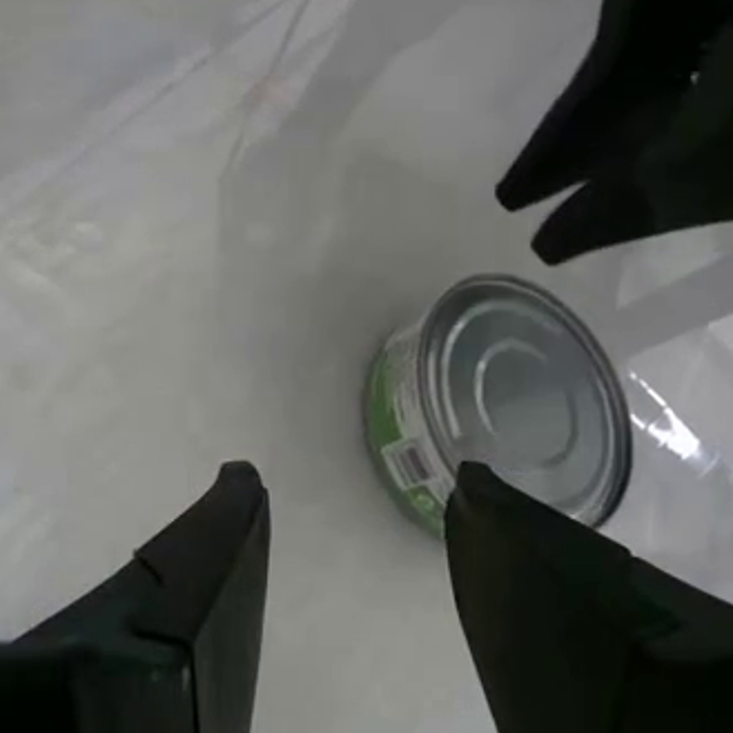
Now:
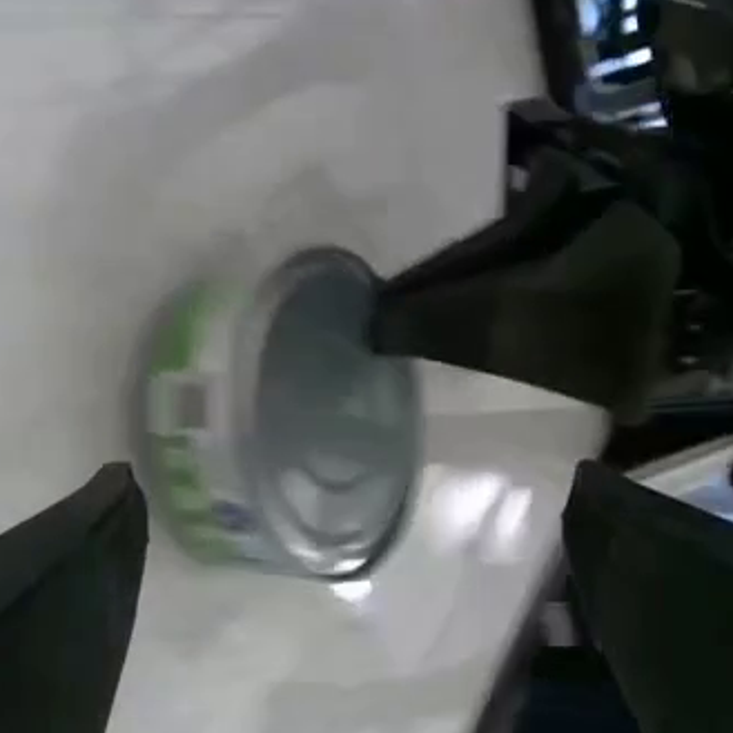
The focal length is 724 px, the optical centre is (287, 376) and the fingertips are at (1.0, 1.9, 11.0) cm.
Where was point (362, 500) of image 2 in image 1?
[582, 461]
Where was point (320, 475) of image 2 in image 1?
[537, 458]
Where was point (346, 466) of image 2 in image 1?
[554, 439]
